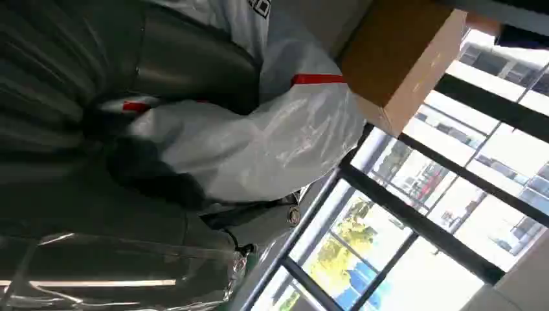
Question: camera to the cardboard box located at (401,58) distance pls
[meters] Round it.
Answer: 0.41 m

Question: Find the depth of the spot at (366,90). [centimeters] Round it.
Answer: 44 cm

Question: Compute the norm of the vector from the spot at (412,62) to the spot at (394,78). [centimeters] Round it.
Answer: 3 cm

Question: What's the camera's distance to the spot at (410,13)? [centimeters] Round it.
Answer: 40 cm

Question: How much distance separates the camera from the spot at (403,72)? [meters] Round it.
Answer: 0.41 m

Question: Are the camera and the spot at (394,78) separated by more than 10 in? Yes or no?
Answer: Yes

